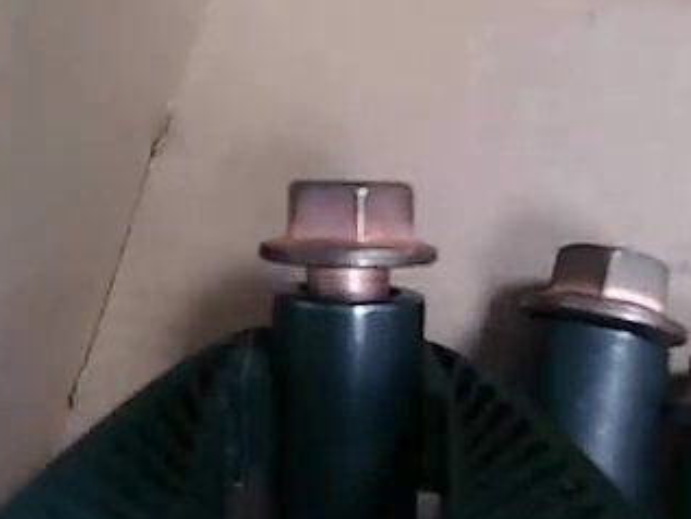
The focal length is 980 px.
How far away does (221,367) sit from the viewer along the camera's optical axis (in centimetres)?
12.2

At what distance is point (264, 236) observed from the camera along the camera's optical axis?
0.158 metres

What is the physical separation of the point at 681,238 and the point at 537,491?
6.1 centimetres

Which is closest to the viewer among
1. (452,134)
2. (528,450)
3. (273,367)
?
(528,450)

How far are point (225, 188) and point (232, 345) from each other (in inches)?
1.57

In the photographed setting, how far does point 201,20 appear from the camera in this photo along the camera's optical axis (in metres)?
0.170

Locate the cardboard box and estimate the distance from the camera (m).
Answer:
(99,160), 0.149 m

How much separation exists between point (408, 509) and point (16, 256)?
0.062 metres

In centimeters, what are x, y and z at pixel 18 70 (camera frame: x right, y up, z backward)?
(-4.1, 2.4, -12.6)

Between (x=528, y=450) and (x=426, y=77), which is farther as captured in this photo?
(x=426, y=77)

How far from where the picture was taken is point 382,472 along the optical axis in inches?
4.84

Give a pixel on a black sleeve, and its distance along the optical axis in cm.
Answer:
(343, 454), 12.2 cm

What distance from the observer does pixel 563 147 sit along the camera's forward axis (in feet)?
0.503

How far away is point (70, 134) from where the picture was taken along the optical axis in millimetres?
140

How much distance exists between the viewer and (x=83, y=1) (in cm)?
13.6

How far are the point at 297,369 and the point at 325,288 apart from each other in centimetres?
1.1

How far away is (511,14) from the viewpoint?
160 millimetres

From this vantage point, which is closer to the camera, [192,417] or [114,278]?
[192,417]

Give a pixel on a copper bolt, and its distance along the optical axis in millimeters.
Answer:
(347, 225), 124 millimeters

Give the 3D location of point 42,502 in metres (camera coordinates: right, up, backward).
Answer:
(-0.030, -0.024, -0.100)
